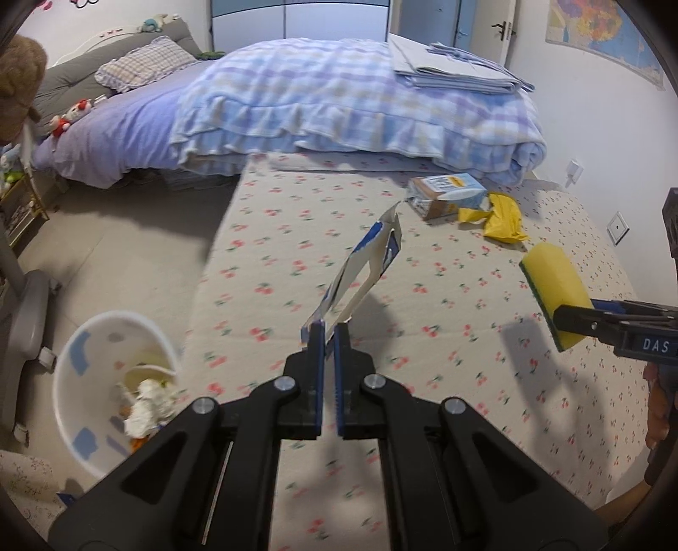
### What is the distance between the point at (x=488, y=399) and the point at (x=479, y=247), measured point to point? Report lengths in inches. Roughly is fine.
7in.

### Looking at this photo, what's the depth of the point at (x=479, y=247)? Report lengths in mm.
293mm.

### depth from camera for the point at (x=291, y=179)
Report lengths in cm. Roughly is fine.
35cm.

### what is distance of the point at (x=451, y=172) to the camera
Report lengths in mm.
371mm.

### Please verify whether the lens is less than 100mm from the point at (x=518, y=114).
No.

